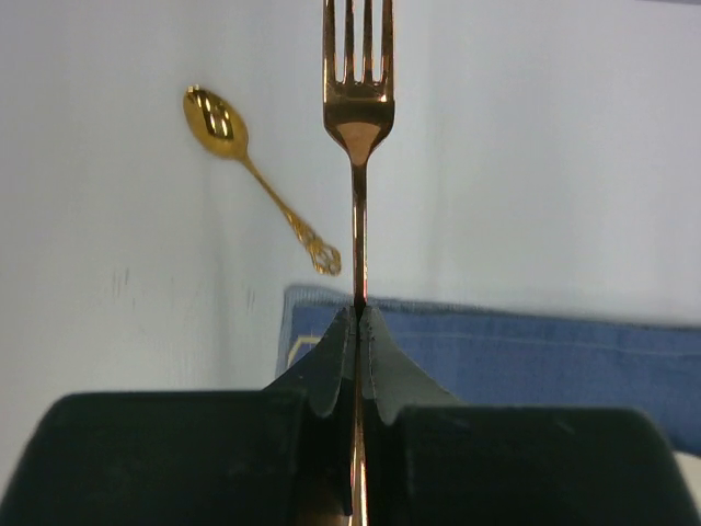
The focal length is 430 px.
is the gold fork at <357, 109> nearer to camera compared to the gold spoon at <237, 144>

yep

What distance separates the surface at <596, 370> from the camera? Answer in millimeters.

340

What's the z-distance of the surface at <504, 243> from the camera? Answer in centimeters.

33.6

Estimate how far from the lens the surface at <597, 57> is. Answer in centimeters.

34.7

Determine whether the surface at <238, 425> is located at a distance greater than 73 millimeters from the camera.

nope

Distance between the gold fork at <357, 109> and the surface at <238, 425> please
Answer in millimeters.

119

